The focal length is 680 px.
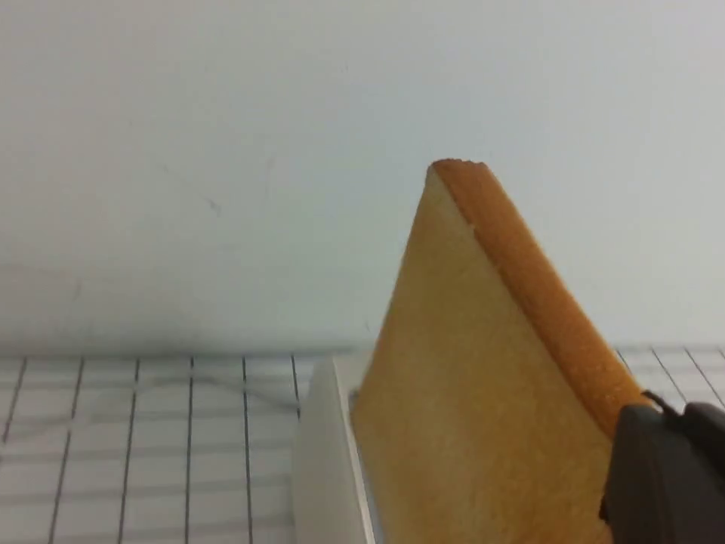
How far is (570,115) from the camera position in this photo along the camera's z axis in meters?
0.595

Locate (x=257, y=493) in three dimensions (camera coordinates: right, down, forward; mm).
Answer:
(-88, 187, 580)

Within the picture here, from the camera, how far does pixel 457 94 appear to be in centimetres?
56.5

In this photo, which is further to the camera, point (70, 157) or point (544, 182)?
point (544, 182)

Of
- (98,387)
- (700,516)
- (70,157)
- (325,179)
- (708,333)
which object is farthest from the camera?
(708,333)

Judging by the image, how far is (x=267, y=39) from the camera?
516 mm

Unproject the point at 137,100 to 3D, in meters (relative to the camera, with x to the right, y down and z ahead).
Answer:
(-0.169, -0.130, 0.529)

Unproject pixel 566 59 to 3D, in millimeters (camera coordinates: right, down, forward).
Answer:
(169, -177, 561)

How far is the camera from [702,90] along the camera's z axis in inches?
23.60

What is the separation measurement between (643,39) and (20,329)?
599mm

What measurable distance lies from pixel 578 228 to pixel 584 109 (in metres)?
0.131

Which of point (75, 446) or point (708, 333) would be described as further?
point (708, 333)

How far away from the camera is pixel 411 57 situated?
1.771 feet

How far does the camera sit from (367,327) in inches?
27.90

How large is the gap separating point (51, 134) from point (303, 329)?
28.7cm

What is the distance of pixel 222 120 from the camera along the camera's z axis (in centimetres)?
54.8

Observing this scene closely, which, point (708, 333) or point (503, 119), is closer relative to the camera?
point (503, 119)

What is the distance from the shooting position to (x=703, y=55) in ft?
1.898

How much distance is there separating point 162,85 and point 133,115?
35 mm

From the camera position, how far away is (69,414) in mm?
613

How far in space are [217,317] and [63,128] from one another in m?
0.219

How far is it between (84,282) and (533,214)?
417 millimetres

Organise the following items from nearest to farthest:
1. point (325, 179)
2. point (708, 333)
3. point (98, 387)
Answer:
point (325, 179) → point (98, 387) → point (708, 333)
